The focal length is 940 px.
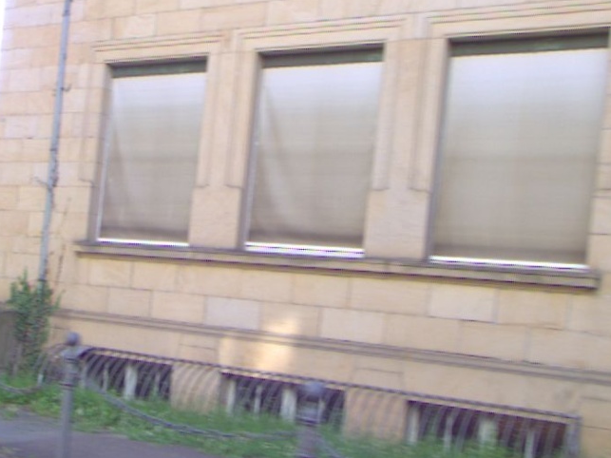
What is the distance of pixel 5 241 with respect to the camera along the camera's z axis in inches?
559

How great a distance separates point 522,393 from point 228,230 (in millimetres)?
4271

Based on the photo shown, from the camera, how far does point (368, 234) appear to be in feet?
37.6

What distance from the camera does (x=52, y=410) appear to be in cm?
1021

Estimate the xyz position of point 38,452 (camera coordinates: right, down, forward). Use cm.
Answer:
(-220, 177, 740)

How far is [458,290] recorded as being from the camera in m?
10.9

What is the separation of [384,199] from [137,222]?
12.7ft

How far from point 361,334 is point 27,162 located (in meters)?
6.11

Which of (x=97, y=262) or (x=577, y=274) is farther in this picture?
(x=97, y=262)

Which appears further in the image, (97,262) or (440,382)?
(97,262)

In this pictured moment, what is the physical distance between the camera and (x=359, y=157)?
11916 mm

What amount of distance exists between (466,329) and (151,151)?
5.22 metres

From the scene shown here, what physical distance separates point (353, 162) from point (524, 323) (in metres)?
2.89

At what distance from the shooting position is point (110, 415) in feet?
31.8

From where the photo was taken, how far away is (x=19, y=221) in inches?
555

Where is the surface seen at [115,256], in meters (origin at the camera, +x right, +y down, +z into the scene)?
(-2.71, 0.36, 13.13)

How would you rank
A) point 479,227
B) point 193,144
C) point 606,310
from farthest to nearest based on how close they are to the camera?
point 193,144, point 479,227, point 606,310

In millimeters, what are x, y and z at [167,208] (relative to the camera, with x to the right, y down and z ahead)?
(-1963, -276, 13205)

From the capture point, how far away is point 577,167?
424 inches

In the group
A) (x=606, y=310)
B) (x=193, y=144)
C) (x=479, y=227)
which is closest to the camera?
(x=606, y=310)

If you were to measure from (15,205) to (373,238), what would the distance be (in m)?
5.94

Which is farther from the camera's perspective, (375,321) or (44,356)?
(44,356)

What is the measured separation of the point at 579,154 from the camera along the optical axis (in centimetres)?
1077
